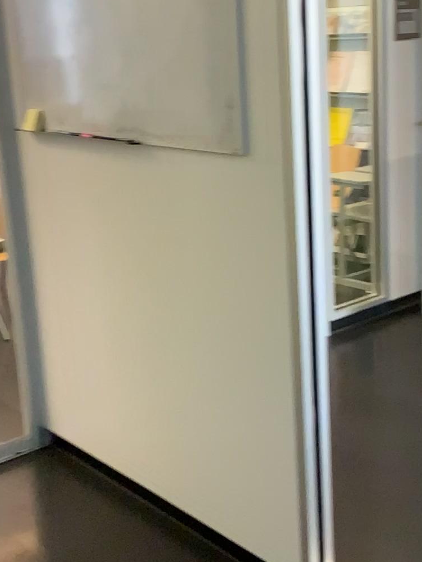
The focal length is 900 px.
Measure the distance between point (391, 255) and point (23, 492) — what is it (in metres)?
2.49

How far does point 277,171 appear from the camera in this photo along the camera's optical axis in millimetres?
2272

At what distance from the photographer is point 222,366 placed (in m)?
2.63

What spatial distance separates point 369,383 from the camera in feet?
13.0

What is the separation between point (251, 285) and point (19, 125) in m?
1.30

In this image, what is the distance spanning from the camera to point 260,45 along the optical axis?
2195mm

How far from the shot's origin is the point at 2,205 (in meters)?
3.43

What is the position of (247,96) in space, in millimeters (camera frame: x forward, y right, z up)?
(2274, 94, 475)

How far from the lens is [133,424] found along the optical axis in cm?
313

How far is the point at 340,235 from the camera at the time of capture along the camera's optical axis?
4786mm

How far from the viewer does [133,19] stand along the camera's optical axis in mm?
2583

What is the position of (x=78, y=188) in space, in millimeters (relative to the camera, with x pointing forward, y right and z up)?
(3064, -449, 315)

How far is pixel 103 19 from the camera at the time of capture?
8.86ft

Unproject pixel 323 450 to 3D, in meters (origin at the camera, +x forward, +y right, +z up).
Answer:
(2.51, 0.31, -0.47)
